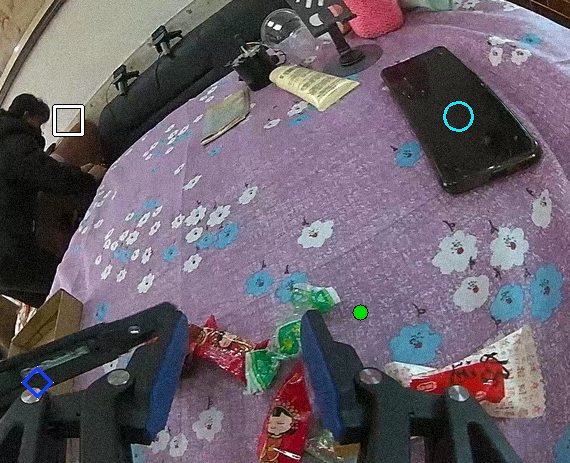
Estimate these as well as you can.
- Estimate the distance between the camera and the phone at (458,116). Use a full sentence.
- Relative to the camera, the phone at (458,116) sits at a depth of 17.9 cm.
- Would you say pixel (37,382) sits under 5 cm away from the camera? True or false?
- False
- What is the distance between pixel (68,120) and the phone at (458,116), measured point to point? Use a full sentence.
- Taking depth into account, pixel (68,120) and the phone at (458,116) are 219.5 cm apart.
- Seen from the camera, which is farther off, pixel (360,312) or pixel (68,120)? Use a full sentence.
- When pixel (360,312) and pixel (68,120) are compared by camera distance, the farther is pixel (68,120).
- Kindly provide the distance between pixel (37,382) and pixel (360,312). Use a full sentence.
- Pixel (37,382) and pixel (360,312) are 16.3 cm apart.
